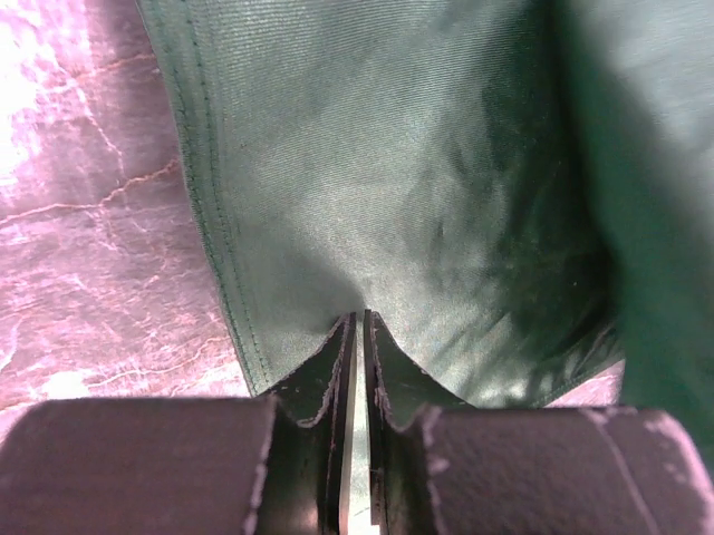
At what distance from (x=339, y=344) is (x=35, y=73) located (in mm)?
87

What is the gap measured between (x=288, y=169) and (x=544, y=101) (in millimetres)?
87

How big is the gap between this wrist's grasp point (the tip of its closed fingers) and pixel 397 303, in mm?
16

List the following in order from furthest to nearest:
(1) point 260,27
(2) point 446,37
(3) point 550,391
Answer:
(3) point 550,391, (2) point 446,37, (1) point 260,27

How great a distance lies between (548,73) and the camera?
0.135 meters

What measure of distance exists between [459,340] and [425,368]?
0.058 ft

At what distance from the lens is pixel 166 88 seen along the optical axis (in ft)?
0.299

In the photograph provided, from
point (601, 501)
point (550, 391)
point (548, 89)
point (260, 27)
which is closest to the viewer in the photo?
point (601, 501)

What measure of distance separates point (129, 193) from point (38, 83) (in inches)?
1.04

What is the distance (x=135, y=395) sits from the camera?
126 millimetres

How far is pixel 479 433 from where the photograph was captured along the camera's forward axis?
1.29 inches

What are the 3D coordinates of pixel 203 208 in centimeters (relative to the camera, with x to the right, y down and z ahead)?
(-4.0, -1.5, 10.8)

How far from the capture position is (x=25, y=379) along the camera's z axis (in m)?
0.109

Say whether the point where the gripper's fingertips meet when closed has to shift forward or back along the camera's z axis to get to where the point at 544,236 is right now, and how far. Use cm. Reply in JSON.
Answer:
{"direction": "forward", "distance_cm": 2.0}

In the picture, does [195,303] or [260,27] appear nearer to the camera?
[260,27]

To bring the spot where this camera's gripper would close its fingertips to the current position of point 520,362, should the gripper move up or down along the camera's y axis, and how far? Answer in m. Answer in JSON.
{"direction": "down", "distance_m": 0.024}

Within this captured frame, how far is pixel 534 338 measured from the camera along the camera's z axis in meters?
0.192

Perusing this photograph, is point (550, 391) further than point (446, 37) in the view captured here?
Yes

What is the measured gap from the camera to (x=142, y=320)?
0.382ft

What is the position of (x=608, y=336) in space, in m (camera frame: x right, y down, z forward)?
(0.116, 0.031, 0.204)

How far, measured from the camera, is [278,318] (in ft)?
0.441

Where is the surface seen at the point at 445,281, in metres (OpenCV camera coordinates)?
(0.030, 0.004, 0.158)

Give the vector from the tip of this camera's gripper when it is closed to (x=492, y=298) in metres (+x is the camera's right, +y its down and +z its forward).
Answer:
(0.053, -0.007, 0.023)

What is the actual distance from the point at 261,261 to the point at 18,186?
57 millimetres

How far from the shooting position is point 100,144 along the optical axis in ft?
0.304

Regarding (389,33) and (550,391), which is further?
(550,391)

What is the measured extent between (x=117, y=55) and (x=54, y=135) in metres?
0.021
